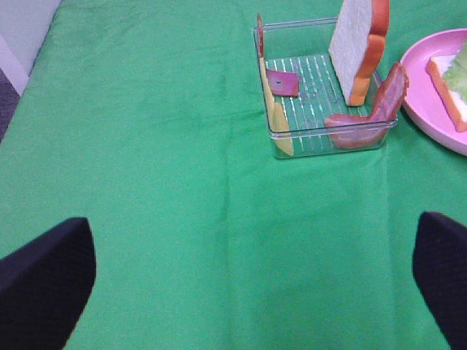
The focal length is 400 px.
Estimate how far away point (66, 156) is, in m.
0.462
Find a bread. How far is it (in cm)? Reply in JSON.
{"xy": [356, 45], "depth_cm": 44.8}
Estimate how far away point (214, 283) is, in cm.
36.2
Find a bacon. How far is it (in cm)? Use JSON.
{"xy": [391, 94], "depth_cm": 41.4}
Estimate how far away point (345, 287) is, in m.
0.355
